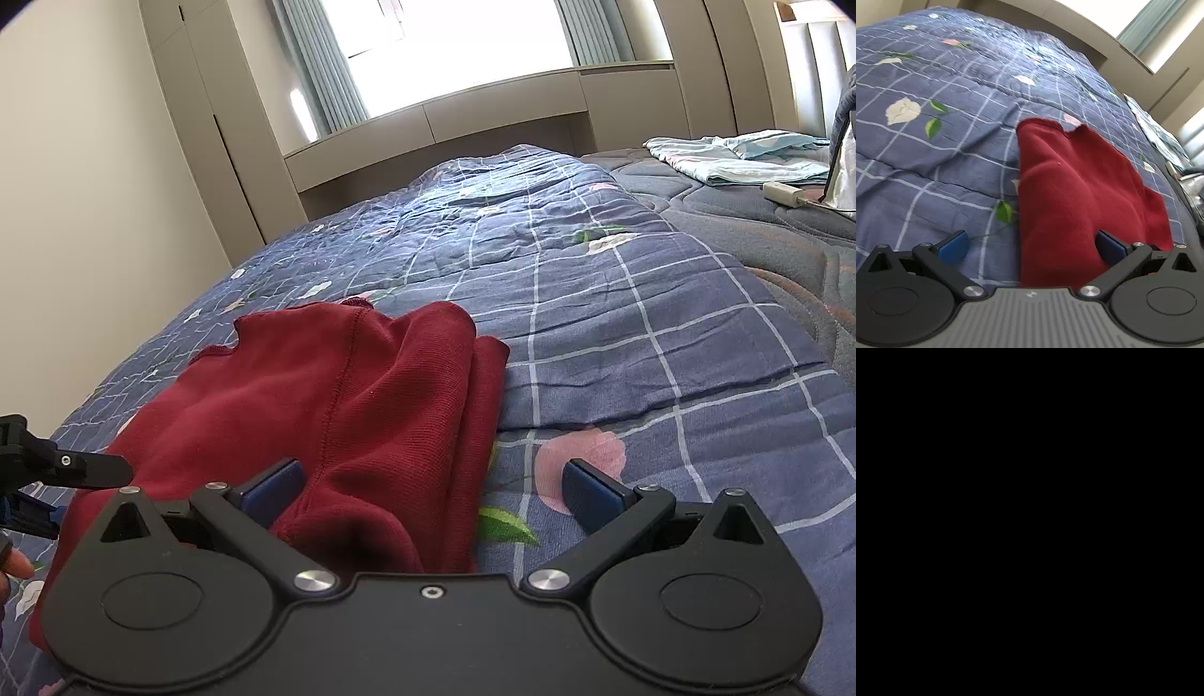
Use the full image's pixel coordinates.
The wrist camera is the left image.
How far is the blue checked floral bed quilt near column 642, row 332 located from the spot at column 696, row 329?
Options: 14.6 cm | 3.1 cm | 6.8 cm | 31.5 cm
3.1 cm
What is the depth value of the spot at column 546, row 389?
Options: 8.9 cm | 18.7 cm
18.7 cm
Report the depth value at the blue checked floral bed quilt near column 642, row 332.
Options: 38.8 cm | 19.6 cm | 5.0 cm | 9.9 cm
19.6 cm
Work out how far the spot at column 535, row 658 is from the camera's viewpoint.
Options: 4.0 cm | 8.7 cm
4.0 cm
